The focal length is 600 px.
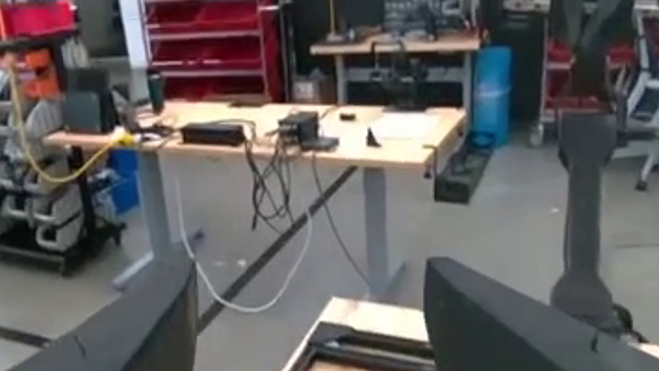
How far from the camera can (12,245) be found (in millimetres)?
3061

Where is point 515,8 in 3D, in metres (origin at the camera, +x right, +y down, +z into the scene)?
(0.215, -0.208, 0.731)

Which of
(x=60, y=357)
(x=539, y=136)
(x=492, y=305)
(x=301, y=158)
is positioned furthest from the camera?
(x=539, y=136)

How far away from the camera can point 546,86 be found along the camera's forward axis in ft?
14.89

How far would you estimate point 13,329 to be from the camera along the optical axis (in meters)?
2.51

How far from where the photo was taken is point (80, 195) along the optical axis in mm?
3123

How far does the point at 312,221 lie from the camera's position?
3.48 metres

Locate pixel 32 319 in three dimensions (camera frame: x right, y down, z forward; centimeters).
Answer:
(-135.3, 61.5, 259.7)

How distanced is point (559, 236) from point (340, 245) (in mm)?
1120

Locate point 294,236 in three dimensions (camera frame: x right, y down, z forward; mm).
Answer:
(-202, 282, 3313)

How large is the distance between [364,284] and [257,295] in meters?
0.50

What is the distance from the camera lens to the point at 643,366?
7.1cm

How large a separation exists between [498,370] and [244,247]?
3207 mm

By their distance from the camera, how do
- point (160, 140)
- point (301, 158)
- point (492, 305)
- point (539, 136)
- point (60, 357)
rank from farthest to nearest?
point (539, 136)
point (160, 140)
point (301, 158)
point (492, 305)
point (60, 357)

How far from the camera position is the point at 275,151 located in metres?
2.30

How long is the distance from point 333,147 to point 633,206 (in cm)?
207.7

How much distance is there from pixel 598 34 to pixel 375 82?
4213 millimetres

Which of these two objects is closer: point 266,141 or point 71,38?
point 266,141

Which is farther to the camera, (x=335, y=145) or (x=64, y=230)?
(x=64, y=230)

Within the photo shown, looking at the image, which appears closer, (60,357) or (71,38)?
(60,357)

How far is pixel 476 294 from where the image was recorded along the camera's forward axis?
0.300 ft

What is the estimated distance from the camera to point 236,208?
372.4cm

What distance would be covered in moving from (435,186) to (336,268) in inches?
35.68
